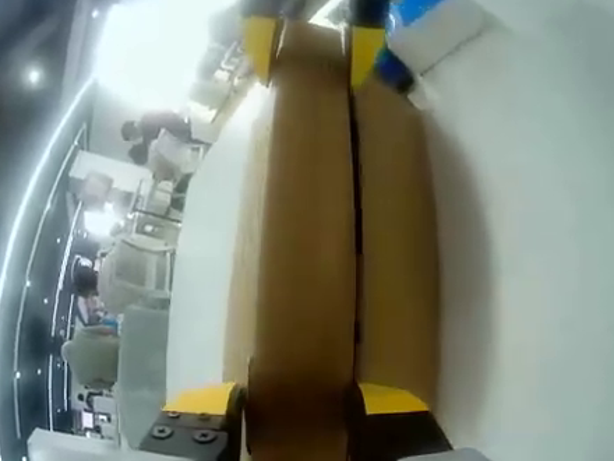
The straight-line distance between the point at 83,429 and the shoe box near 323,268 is 234.4 inches.
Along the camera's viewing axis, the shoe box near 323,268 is 4.6 inches out.
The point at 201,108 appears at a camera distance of 152.6 inches.
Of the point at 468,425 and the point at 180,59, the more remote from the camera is the point at 180,59.
